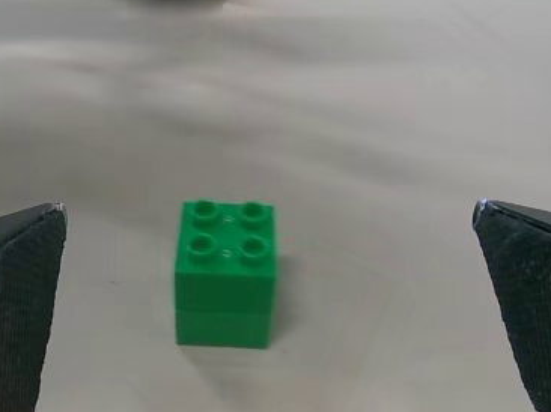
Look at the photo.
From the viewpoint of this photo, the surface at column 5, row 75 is 31.0 cm away.
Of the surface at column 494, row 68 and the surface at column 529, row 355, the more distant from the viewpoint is the surface at column 494, row 68.
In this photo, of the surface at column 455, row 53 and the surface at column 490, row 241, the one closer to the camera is the surface at column 490, row 241.
